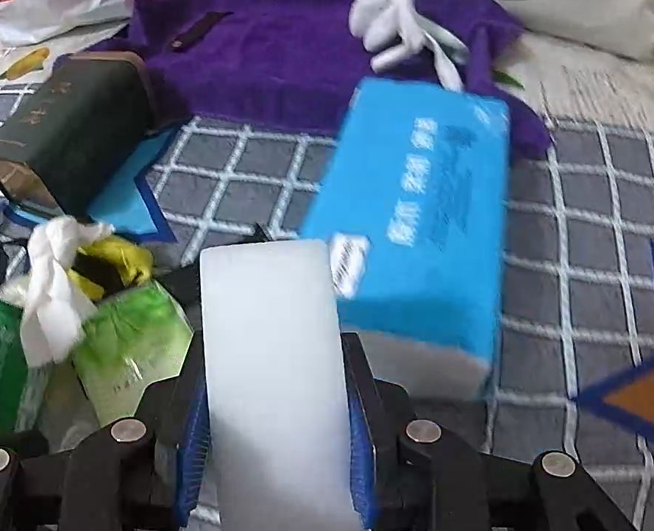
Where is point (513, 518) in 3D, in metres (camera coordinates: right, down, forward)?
(0.036, 0.048, 0.072)

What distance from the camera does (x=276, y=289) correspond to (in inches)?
3.97

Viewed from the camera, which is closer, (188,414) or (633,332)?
(188,414)

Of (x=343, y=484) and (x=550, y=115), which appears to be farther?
(x=550, y=115)

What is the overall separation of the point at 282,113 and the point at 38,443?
9.83 inches

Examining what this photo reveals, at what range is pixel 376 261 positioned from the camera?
0.571 ft

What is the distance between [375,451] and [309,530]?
2.6 centimetres

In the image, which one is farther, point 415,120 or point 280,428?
point 415,120

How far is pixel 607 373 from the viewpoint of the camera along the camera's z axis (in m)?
0.19

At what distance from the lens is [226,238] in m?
0.26

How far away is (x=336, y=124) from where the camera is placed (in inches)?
11.36

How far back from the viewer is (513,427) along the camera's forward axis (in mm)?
182

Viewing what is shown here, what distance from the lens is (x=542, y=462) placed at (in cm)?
7.4

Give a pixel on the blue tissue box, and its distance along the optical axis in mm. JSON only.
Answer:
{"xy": [414, 230], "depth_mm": 180}

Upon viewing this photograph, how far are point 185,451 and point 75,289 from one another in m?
0.15

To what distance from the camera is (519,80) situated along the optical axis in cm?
33.2

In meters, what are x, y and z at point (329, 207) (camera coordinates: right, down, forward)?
(0.001, -0.025, 0.194)

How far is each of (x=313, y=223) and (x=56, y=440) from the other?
167 millimetres
